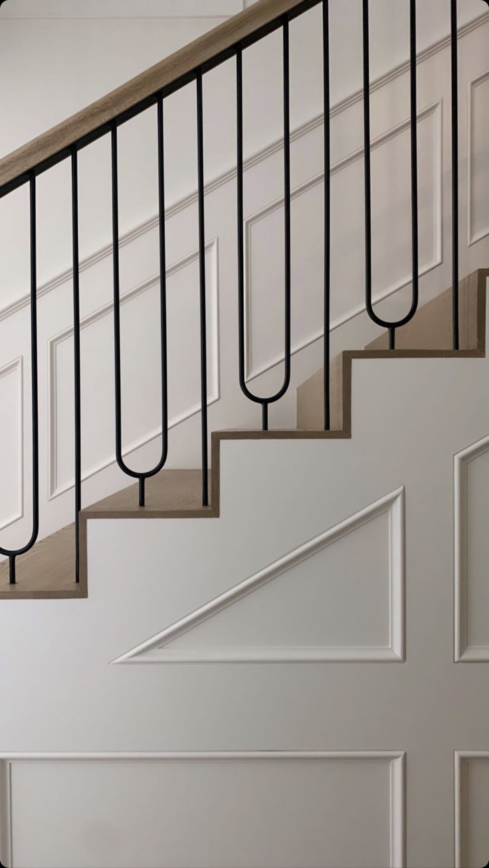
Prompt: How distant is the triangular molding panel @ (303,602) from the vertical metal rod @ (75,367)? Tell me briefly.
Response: About 0.67 meters.

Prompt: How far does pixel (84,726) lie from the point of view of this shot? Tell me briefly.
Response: It's roughly 1.75 meters from the lens.

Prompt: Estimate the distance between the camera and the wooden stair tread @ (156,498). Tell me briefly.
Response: Its depth is about 1.90 meters.

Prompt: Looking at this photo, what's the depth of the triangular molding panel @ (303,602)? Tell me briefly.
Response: Roughly 1.77 meters.

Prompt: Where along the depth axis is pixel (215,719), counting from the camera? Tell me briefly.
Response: Estimated at 1.76 meters.

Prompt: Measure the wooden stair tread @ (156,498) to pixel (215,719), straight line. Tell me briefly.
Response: That's roughly 0.48 meters.

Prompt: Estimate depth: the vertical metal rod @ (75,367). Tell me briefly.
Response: Its depth is about 1.75 meters.

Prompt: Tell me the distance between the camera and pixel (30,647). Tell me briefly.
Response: The camera is 1.74 meters from pixel (30,647).

